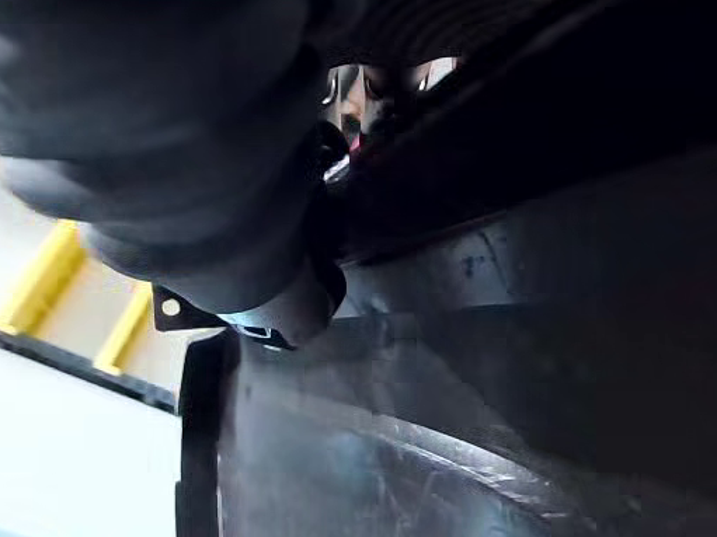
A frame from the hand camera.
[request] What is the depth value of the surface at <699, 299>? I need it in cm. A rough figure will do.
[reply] 7 cm
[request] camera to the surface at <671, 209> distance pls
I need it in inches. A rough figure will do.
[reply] 3 in
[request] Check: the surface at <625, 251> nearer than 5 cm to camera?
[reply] nope
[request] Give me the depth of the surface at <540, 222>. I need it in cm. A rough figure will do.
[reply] 9 cm
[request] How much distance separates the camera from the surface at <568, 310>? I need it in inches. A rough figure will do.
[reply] 3 in
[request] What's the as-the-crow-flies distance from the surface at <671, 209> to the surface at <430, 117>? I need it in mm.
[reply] 42 mm
